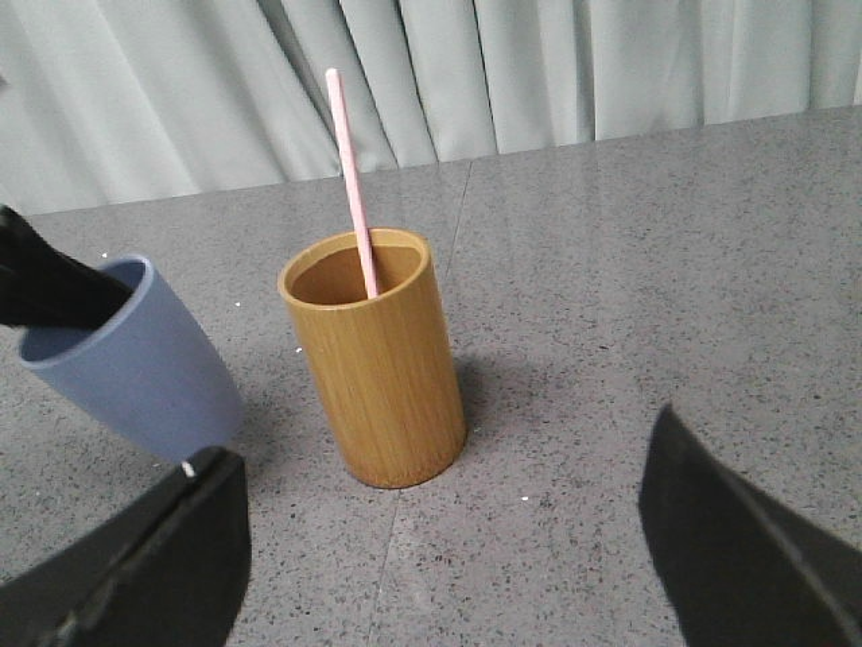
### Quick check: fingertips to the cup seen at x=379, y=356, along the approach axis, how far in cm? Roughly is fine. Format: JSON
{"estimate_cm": 20}

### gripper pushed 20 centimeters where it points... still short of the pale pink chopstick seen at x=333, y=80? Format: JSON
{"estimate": true}

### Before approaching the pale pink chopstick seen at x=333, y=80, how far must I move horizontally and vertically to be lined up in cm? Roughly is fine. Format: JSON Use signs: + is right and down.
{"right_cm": -6, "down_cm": -6}

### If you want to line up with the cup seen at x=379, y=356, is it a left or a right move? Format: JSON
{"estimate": "left"}

